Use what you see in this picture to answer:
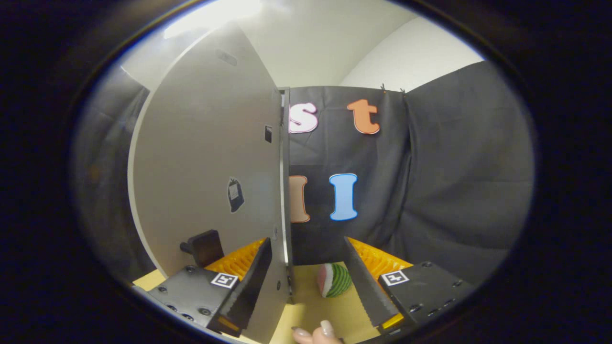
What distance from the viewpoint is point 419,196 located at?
65.9 cm

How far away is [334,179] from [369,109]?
50.2 centimetres

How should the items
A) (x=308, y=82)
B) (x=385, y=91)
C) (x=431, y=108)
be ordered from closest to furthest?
(x=431, y=108) < (x=385, y=91) < (x=308, y=82)

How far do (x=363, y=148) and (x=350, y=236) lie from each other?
568 mm

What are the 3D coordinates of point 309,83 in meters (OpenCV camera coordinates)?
(-0.007, -1.551, 1.847)

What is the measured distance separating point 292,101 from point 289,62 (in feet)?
4.002

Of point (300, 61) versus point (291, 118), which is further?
point (300, 61)

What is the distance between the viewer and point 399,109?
72.3cm

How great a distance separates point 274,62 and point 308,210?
6.349 ft

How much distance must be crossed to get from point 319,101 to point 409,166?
655mm

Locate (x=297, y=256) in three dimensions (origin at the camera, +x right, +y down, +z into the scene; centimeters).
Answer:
(-7.8, 56.6, 86.8)

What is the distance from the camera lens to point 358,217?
0.816 meters

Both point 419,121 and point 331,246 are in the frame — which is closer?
point 419,121

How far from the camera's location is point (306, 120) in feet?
2.656

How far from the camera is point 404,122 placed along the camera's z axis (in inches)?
28.30

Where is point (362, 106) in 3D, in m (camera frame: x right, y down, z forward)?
(0.295, -0.461, 0.761)

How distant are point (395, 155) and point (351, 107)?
15.14 inches

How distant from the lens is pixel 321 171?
32.30 inches

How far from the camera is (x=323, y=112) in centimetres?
79.7

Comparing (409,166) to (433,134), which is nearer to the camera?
(433,134)

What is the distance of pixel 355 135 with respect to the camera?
0.787m

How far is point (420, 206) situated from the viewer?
25.19 inches

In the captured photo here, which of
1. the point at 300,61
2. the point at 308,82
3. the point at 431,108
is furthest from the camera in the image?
the point at 308,82
